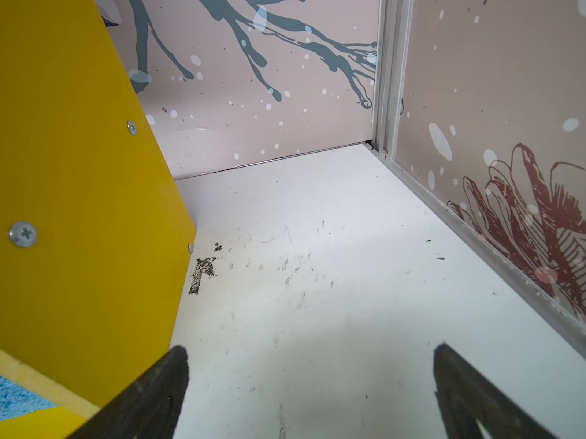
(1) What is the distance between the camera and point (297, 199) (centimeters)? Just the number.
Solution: 35.7
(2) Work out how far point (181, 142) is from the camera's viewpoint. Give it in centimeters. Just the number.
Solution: 45.5
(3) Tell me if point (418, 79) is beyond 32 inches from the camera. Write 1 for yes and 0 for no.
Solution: 0
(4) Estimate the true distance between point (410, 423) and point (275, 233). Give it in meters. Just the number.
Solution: 0.210
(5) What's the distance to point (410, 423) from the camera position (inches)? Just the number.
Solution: 6.1
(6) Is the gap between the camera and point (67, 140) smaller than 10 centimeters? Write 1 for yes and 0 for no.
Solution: 0
